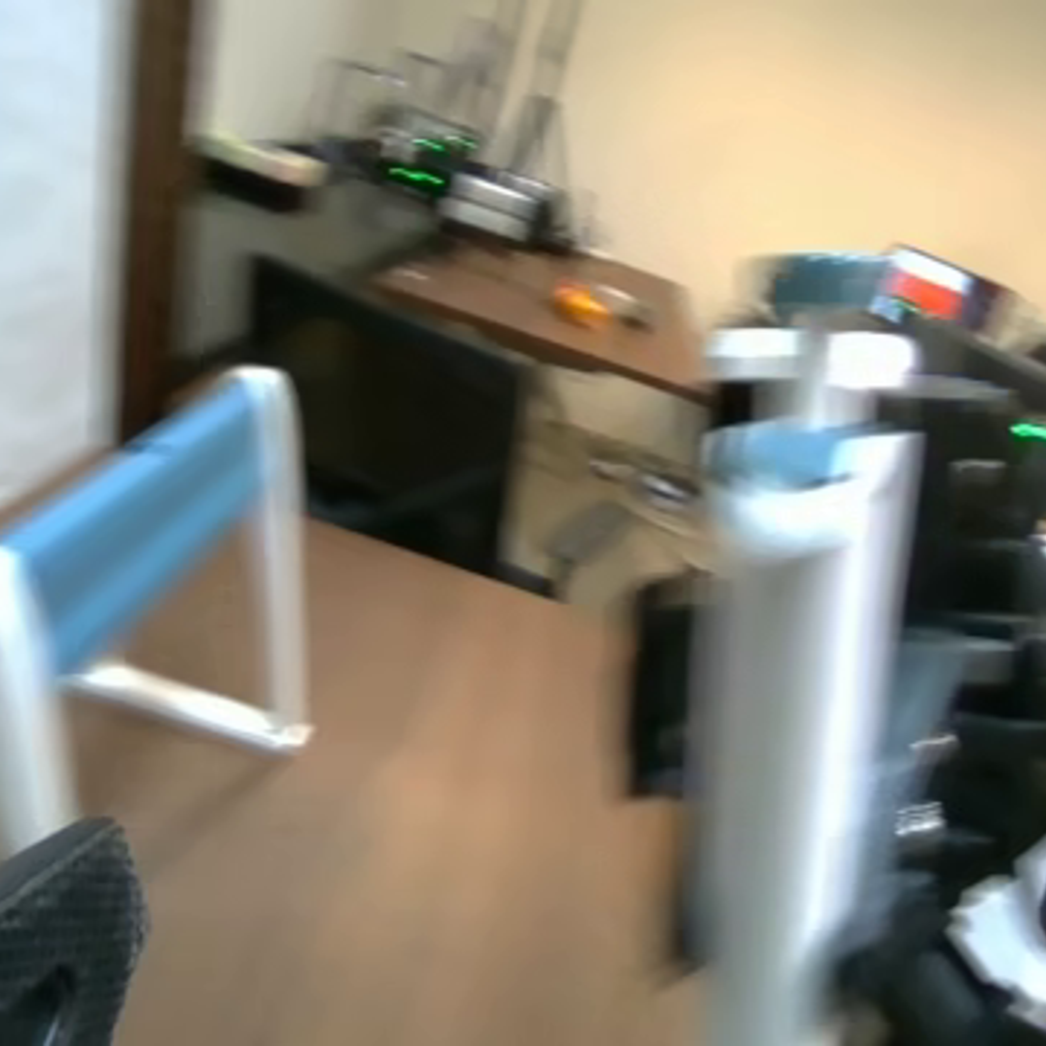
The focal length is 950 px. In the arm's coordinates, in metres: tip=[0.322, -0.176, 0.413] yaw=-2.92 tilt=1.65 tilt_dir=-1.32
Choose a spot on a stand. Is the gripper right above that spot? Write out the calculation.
Stand: pixel (97, 582)
Spot straight below the gripper: below the image
Offset right in the image ≈ -0.174 m
Offset up in the image ≈ 0.275 m
Image right, in the arm's axes = (cos(yaw), sin(yaw)) = (cos(-2.92), sin(-2.92)) = (-0.976, -0.220)
Image up, in the arm's axes = (-sin(yaw), cos(yaw)) = (0.220, -0.976)
Move = offset right * image right + offset up * image up = -0.174 * (-0.976, -0.220) + 0.275 * (0.220, -0.976) = (0.230, -0.230) m
Target = tip + move = (0.322, -0.176) + (0.230, -0.230) = (0.552, -0.406) m
Distance to move = sqrt(0.230^2 + (-0.230)^2) = 0.325 m
Lined up (within 0.02 m)? 0.325 >= 0.02, so no
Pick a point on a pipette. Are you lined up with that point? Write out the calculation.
Pipette: pixel (806, 669)
Spot straight below the gripper: below the image
Offset right in the image ≈ 0.037 m
Offset up in the image ≈ 0.064 m
Image right, in the arm's axes = (cos(yaw), sin(yaw)) = (cos(-2.92), sin(-2.92)) = (-0.976, -0.220)
Image up, in the arm's axes = (-sin(yaw), cos(yaw)) = (0.220, -0.976)
Move = offset right * image right + offset up * image up = 0.037 * (-0.976, -0.220) + 0.064 * (0.220, -0.976) = (-0.022, -0.071) m
Target = tip + move = (0.322, -0.176) + (-0.022, -0.071) = (0.300, -0.247) m
Distance to move = sqrt((-0.022)^2 + (-0.071)^2) = 0.074 m
Lined up (within 0.02 m)? 0.074 >= 0.02, so no
